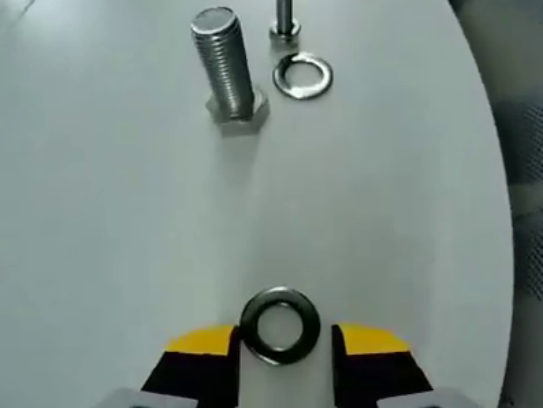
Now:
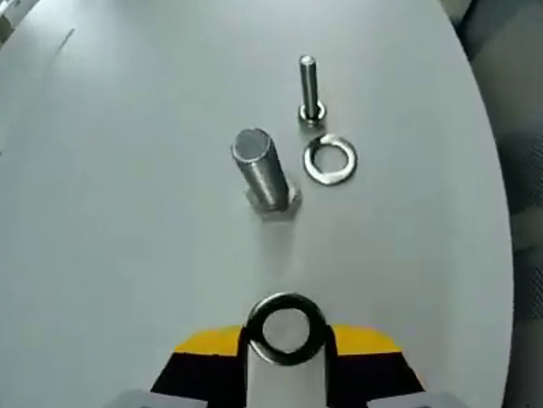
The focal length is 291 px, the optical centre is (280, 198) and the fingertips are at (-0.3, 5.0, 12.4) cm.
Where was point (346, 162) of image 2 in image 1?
[320, 78]
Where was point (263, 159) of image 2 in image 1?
[225, 33]
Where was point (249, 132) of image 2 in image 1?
[212, 10]
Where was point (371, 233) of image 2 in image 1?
[349, 153]
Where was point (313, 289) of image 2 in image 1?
[279, 224]
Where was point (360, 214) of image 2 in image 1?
[333, 131]
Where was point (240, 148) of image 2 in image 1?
[199, 23]
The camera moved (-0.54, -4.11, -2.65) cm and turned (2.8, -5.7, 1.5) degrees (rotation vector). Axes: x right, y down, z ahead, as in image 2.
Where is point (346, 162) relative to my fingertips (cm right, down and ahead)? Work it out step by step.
In image 1: (320, 78)
Lens distortion: too large to triangulate
Depth ≈ 19.0 cm
Right of the camera = (x - centre x) · depth / focal length = (346 - 280) · 19.0 / 291 = 4.3 cm
Down from the camera = (y - centre y) · depth / focal length = (162 - 198) · 19.0 / 291 = -2.4 cm
From the fingertips = (right, down, depth) - fingertips = (4.3, -2.4, 19.0) - (-0.3, 5.0, 12.4) = (4.6, -7.4, 6.6) cm
Would closing now pinch that exact spot? no
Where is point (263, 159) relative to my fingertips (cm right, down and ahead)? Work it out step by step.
In image 1: (225, 33)
Lens distortion: too large to triangulate
Depth ≈ 13.0 cm
Right of the camera = (x - centre x) · depth / focal length = (263 - 280) · 13.0 / 291 = -0.8 cm
Down from the camera = (y - centre y) · depth / focal length = (159 - 198) · 13.0 / 291 = -1.7 cm
From the fingertips = (right, down, depth) - fingertips = (-0.8, -1.7, 13.0) - (-0.3, 5.0, 12.4) = (-0.5, -6.7, 0.6) cm
Would closing now pinch that exact spot? no
